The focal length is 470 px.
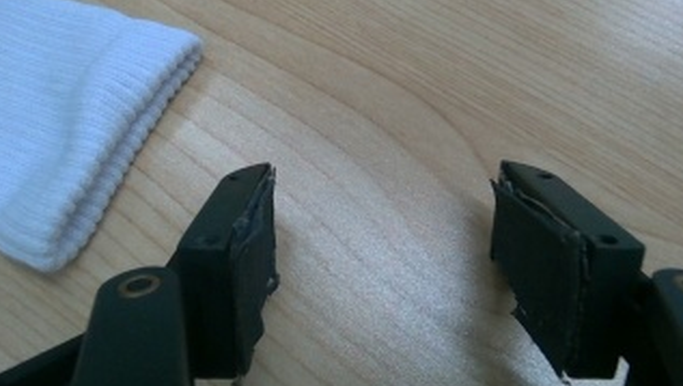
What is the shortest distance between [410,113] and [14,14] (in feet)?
0.40

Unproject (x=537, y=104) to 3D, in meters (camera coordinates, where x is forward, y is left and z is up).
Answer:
(0.125, -0.053, 0.024)

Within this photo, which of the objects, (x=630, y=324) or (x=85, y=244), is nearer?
(x=630, y=324)

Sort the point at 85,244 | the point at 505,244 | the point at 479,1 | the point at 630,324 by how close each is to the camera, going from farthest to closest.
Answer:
1. the point at 479,1
2. the point at 85,244
3. the point at 505,244
4. the point at 630,324

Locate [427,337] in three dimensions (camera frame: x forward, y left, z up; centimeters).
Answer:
(10.3, -1.9, -3.1)

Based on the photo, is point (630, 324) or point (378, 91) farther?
point (378, 91)

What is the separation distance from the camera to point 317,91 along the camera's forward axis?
5.07 inches

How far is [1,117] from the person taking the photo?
0.404 ft

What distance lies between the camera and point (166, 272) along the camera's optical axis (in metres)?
0.07

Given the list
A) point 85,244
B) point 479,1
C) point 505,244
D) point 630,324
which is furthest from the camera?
point 479,1

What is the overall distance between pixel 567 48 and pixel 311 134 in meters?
0.08

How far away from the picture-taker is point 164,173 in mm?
121

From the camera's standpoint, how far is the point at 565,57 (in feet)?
0.43

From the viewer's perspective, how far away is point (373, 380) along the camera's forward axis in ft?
0.33

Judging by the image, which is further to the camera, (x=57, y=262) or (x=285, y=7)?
(x=285, y=7)

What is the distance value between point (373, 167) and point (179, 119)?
0.178 feet

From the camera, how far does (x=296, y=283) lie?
0.11 meters

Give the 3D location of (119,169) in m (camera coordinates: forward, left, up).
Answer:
(0.119, 0.056, 0.006)

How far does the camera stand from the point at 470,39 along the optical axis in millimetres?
134

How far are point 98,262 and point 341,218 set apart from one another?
0.193 feet

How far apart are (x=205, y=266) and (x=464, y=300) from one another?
63mm

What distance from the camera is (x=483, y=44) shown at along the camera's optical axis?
0.13m

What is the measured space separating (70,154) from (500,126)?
10.9 centimetres
